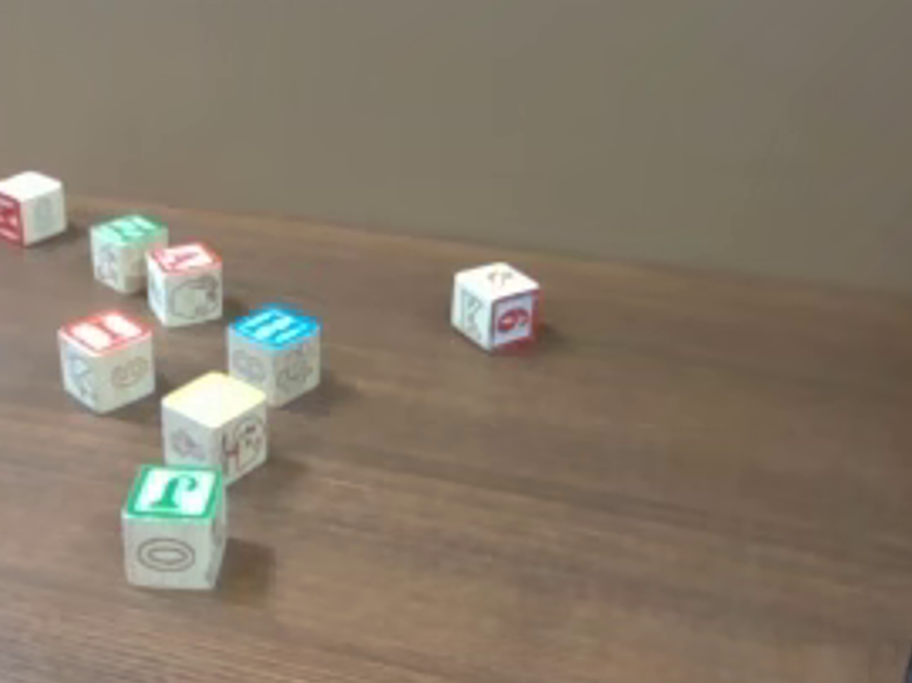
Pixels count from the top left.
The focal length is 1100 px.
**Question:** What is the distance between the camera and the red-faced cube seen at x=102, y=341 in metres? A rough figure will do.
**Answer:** 0.46 m

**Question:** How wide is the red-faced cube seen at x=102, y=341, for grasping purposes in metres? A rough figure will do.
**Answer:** 0.04 m

